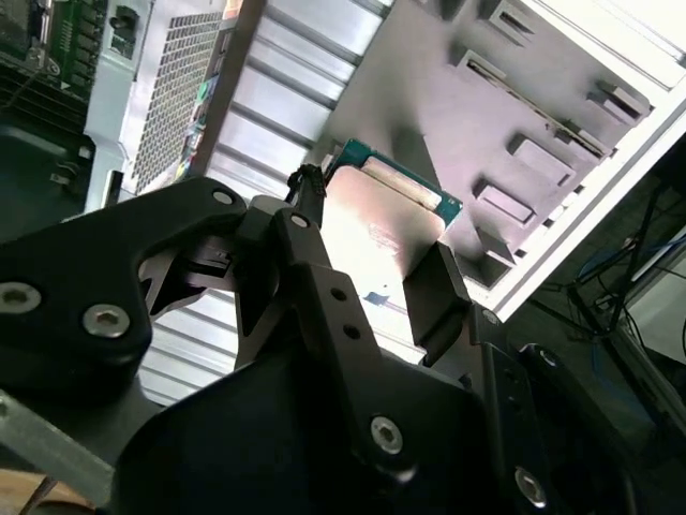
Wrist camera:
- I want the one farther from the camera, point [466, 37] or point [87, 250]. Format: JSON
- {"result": "point [466, 37]"}
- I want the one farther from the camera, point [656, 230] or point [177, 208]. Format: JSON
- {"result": "point [656, 230]"}
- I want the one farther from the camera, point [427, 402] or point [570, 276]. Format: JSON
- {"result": "point [570, 276]"}
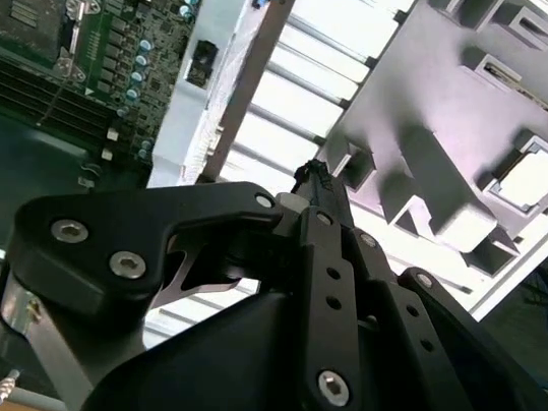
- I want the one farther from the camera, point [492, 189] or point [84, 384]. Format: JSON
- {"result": "point [492, 189]"}
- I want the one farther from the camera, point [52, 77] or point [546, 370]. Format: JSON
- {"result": "point [546, 370]"}
